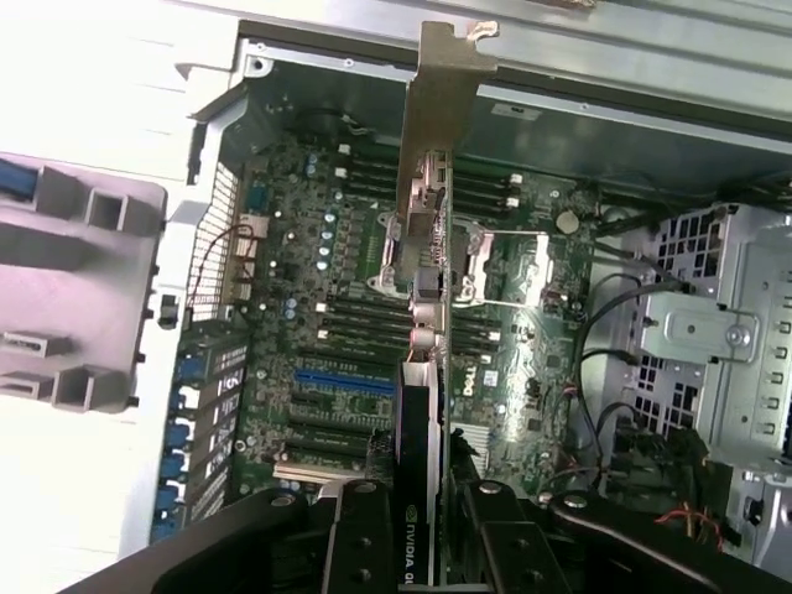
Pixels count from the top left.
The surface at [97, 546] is 0 cm above the tabletop.
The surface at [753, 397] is 9 cm above the tabletop.
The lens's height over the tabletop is 44 cm.
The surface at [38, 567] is 0 cm above the tabletop.
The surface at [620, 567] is 35 cm above the tabletop.
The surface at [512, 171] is 2 cm above the tabletop.
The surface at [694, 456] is 10 cm above the tabletop.
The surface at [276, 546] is 35 cm above the tabletop.
